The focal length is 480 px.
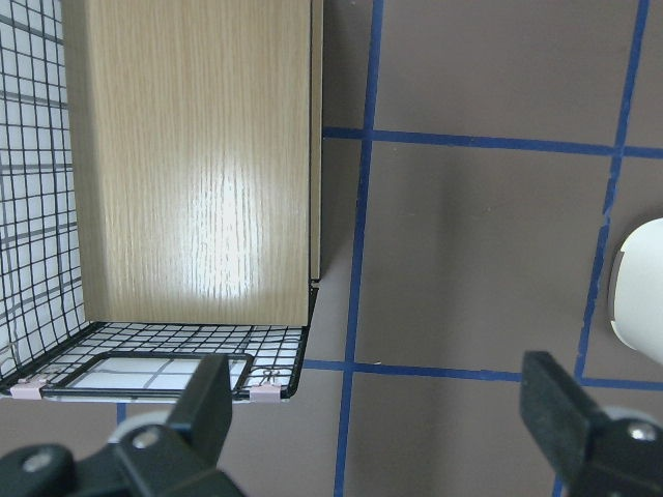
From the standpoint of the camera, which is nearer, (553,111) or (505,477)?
(553,111)

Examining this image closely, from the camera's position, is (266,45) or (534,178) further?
(534,178)

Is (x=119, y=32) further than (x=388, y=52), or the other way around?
(x=388, y=52)

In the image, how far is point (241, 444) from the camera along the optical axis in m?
0.497

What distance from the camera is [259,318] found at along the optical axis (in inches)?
17.41

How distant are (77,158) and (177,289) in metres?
0.136

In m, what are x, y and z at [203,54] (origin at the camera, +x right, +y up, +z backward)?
(-0.109, 0.160, -0.395)

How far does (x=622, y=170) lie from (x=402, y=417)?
0.328 m

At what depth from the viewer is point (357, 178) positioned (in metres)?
0.465

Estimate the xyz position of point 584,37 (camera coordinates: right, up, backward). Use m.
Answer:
(0.235, 0.199, -0.452)

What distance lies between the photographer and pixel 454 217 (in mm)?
471

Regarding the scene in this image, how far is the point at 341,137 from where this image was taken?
46.0 centimetres

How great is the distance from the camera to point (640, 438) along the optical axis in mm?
101

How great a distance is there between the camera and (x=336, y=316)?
48.1 cm

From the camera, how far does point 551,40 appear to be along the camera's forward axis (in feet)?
1.485

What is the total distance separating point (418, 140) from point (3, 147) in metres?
0.344

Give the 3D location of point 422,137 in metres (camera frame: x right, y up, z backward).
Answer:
(0.083, 0.107, -0.462)

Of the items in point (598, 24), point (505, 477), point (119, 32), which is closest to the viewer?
point (119, 32)

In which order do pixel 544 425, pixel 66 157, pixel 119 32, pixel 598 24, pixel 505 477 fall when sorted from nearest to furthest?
pixel 544 425 < pixel 119 32 < pixel 66 157 < pixel 598 24 < pixel 505 477

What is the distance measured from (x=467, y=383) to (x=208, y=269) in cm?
28.2

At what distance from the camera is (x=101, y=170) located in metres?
0.398

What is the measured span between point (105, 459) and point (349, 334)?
0.389m

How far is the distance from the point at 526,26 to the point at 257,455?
1.645 feet
